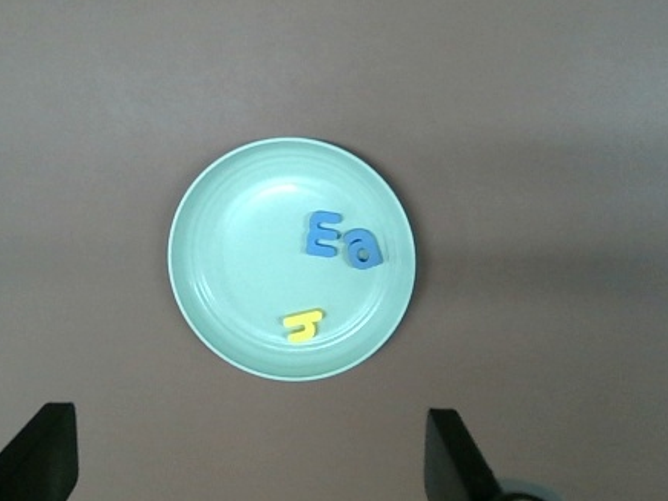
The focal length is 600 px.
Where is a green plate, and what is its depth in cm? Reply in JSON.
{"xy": [256, 261], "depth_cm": 50.2}
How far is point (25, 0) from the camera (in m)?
0.500
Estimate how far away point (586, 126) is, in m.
0.456
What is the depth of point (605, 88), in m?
0.451
